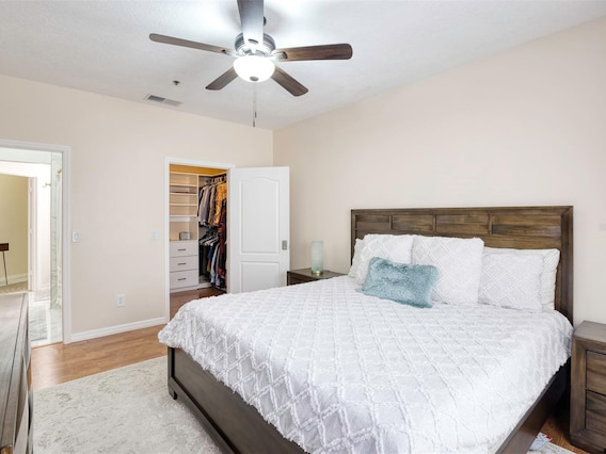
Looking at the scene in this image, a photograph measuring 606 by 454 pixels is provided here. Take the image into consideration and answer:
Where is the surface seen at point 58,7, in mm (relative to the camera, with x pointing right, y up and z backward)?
(-1523, 1363, -1960)

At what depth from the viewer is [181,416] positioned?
2072 mm

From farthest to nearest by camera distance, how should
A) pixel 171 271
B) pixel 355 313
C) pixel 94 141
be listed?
pixel 171 271 → pixel 94 141 → pixel 355 313

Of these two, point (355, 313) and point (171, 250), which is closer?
point (355, 313)

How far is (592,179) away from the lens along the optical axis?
2155 millimetres

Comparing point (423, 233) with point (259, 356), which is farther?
point (423, 233)

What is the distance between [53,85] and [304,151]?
2789 mm

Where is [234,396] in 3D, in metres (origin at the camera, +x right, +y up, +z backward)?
(-0.35, -0.86, -1.61)

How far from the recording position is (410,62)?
2688 millimetres

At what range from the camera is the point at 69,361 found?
9.32 feet

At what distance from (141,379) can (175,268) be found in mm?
3174

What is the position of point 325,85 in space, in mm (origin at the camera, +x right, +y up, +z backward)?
(224, 1390, -3163)

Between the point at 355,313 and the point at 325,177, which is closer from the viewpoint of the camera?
the point at 355,313

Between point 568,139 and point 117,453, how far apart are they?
3426mm

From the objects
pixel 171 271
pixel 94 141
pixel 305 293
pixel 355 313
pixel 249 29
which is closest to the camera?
pixel 249 29

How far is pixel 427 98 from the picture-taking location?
300 centimetres

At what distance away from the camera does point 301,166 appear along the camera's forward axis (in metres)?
4.40

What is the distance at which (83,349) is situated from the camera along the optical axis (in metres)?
3.12

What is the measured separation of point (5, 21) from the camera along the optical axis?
2.08 meters

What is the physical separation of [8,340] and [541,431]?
2878 mm

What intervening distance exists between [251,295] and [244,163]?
8.53 ft

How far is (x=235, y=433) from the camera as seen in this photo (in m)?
1.62

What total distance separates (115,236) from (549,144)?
407cm
